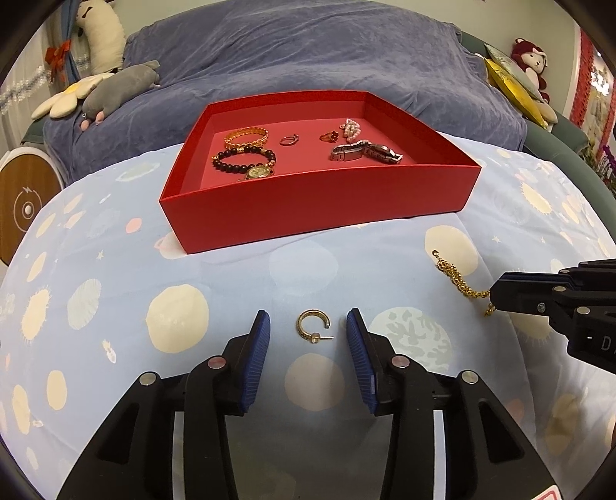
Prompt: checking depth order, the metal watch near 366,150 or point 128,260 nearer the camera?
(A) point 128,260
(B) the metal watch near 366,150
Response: (A)

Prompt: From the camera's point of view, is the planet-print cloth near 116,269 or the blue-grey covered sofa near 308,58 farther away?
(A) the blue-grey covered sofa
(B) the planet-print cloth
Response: (A)

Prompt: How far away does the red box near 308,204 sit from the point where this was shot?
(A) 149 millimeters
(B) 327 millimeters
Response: (A)

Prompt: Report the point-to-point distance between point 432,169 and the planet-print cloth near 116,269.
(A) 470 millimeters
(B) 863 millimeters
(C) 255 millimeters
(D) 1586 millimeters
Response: (C)

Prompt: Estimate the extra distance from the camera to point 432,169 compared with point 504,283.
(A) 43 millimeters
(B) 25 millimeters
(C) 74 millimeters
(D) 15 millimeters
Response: (A)

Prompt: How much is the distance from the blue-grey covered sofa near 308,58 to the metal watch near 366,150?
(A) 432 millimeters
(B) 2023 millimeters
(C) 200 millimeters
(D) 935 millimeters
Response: (D)

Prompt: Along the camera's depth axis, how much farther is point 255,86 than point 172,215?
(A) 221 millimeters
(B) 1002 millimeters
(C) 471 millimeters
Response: (C)

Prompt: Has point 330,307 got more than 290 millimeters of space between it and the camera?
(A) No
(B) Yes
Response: (A)

